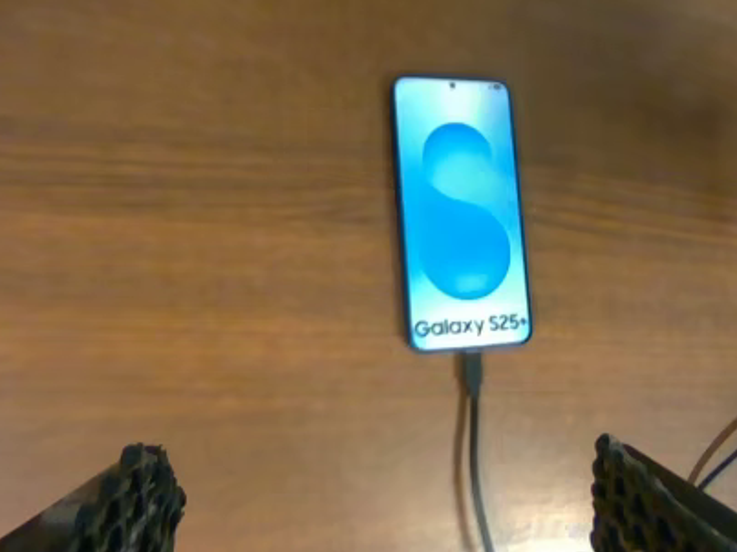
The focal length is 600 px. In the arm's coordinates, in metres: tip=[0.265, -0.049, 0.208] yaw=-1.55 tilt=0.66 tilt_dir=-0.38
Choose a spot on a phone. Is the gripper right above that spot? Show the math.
Phone: at (465, 256)
Where the gripper would land: (263, 391)
Offset right in the image ≈ 0.110 m
Offset up in the image ≈ 0.075 m
Image right, in the arm's axes = (cos(yaw), sin(yaw)) = (cos(-1.55), sin(-1.55)) = (0.021, -1.000)
Image up, in the arm's axes = (-sin(yaw), cos(yaw)) = (1.000, 0.021)
Move = offset right × image right + offset up × image up = 0.110 × (0.021, -1.000) + 0.075 × (1.000, 0.021) = (0.077, -0.108) m
Target = tip + move = (0.265, -0.049) + (0.077, -0.108) = (0.342, -0.157) m
Distance to move = √(0.077² + (-0.108)²) = 0.133 m
Lined up (within 0.02 m)? 0.133 ≥ 0.02, so no
